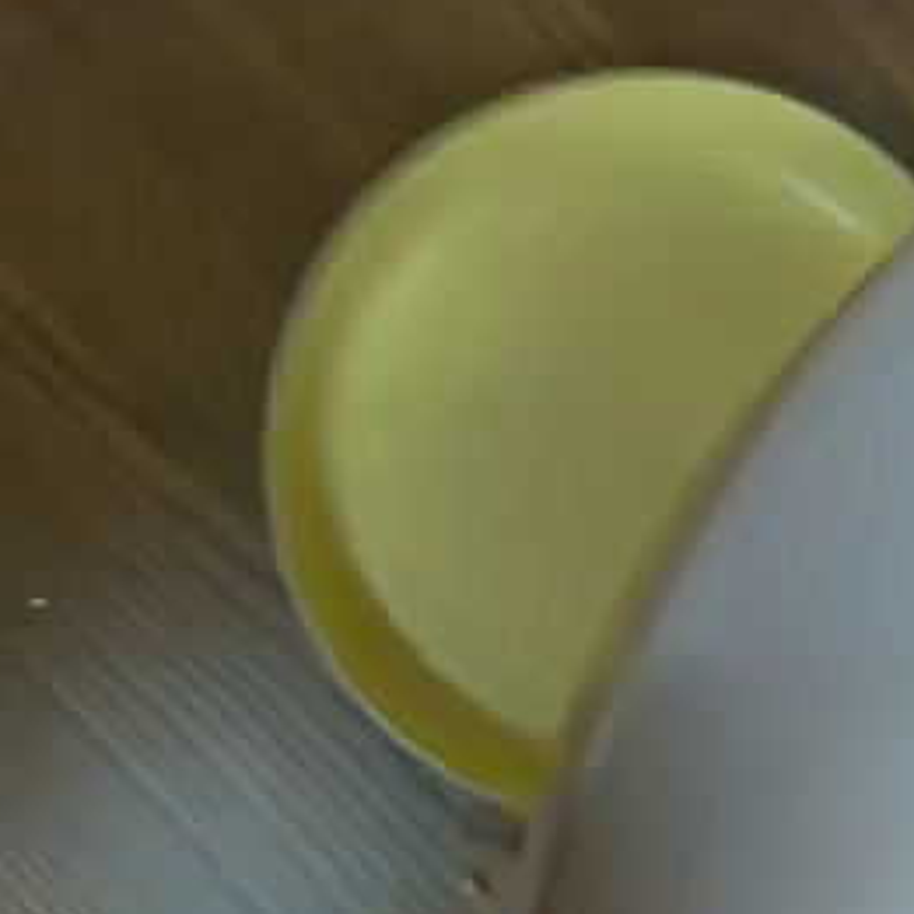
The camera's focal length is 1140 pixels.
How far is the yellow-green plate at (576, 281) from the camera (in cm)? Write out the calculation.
Actual size ≈ 17.2 cm
Edge pixels: (334, 667), (724, 82)
Size in pixels = √((724 - 334)² + (667 - 82)²) = 703 px
Depth = focal length · actual size / size in pixels = 1140 · 17.2 / 703 = 27.9 cm
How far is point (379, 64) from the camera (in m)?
0.298
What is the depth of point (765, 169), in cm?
27.4
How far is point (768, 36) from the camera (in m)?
0.286
